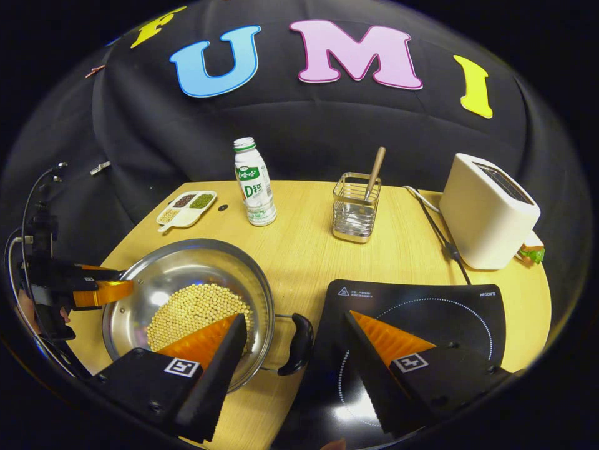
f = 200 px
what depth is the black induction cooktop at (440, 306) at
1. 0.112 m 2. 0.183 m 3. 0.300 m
2. 0.183 m
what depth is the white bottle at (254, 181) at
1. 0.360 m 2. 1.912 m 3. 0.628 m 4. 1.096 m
1. 0.360 m
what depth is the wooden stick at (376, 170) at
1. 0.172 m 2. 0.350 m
2. 0.350 m
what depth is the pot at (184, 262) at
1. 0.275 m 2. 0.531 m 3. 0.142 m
1. 0.275 m
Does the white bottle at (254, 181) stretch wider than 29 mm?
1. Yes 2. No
1. Yes
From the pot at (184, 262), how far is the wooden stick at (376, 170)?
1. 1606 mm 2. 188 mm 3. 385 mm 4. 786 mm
3. 385 mm
